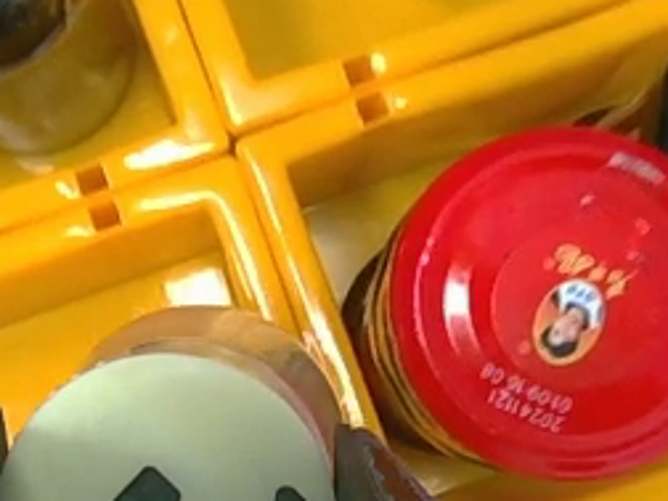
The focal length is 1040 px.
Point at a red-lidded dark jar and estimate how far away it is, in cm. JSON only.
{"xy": [547, 322], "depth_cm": 18.7}
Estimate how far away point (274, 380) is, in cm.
14.3
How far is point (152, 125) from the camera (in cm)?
32.9
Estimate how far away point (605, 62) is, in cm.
26.3
